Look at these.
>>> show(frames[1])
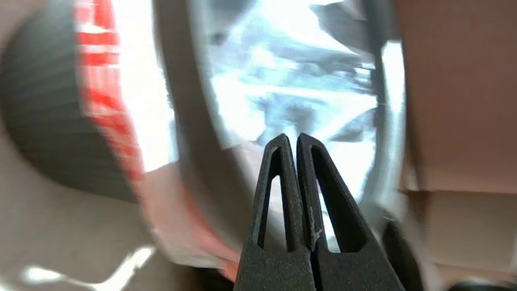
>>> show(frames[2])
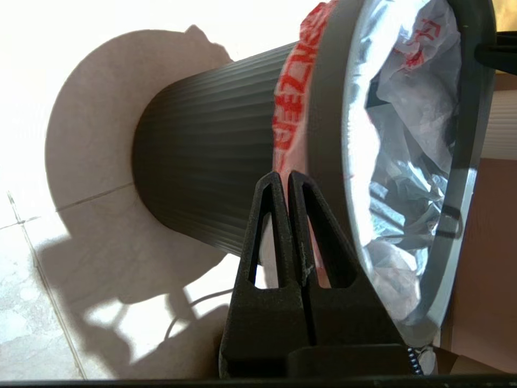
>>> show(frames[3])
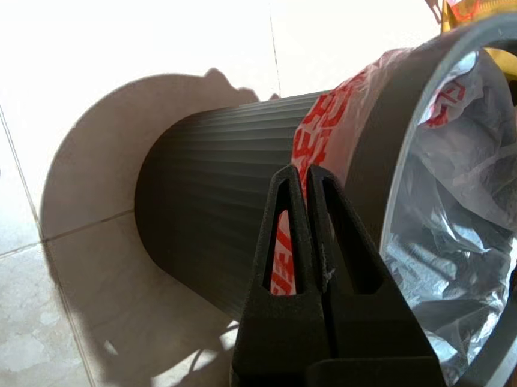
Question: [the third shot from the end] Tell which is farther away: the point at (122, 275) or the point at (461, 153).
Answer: the point at (461, 153)

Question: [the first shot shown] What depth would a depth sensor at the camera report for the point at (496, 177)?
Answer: 43 inches

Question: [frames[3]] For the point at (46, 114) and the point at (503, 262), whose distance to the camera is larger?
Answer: the point at (46, 114)

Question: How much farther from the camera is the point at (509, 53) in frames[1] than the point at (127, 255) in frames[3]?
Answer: 21 inches

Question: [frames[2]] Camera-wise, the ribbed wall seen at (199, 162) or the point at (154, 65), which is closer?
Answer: the ribbed wall seen at (199, 162)

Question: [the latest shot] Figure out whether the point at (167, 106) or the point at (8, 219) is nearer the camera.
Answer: the point at (8, 219)

